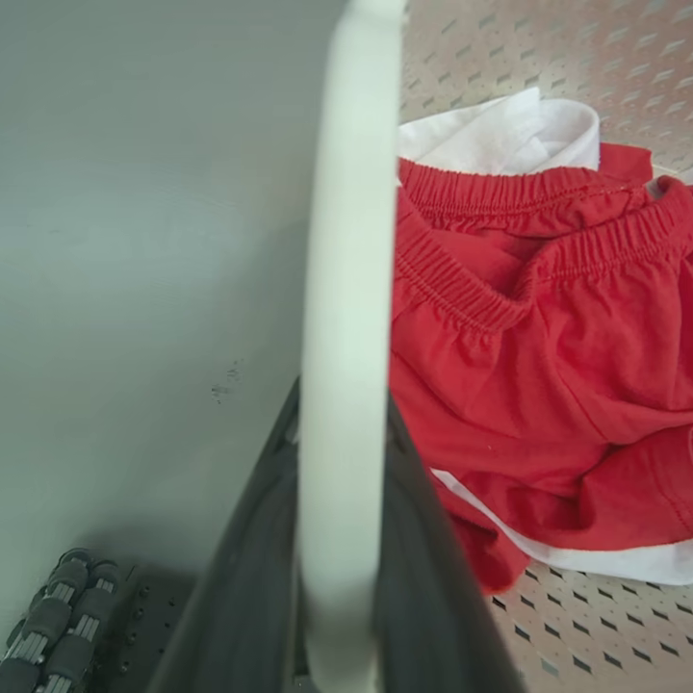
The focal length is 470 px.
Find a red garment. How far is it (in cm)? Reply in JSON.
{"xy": [585, 366], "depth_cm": 18.6}
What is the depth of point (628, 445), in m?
0.209
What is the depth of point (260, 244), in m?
0.214
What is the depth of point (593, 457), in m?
0.215
